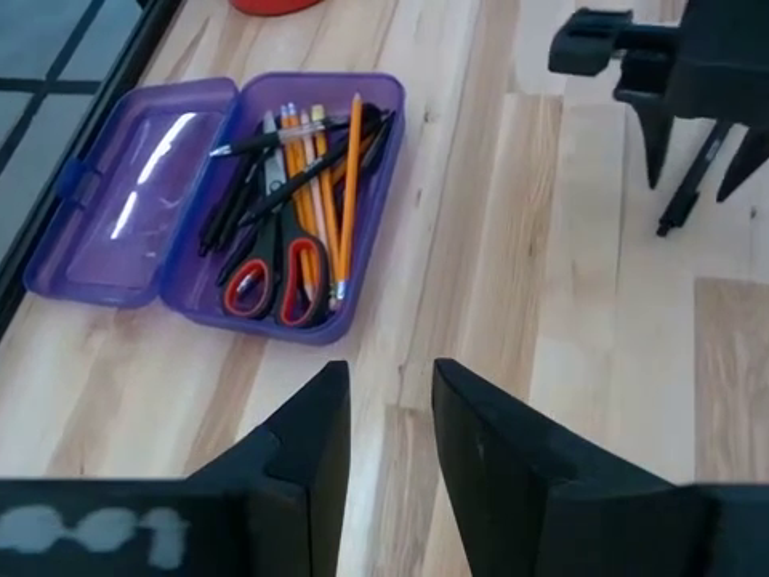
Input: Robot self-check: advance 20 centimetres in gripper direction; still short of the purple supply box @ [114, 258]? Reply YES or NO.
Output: YES.
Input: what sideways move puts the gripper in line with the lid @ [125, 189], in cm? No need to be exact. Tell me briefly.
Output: Something like 21 centimetres to the left.
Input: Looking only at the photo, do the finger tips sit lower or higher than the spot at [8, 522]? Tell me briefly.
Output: The finger tips are higher in the photo.
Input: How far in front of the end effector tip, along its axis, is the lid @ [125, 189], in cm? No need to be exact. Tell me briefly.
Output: About 36 centimetres.
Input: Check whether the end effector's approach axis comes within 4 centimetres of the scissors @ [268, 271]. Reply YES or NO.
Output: NO.
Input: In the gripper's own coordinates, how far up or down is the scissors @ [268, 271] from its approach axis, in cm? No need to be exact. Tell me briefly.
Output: It's 5 centimetres down.
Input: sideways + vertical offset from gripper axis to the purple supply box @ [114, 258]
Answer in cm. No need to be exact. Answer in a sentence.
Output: Move the gripper 20 centimetres to the left and 6 centimetres down.
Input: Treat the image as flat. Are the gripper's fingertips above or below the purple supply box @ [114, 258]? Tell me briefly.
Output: In the image, the gripper's fingertips are below the purple supply box @ [114, 258].
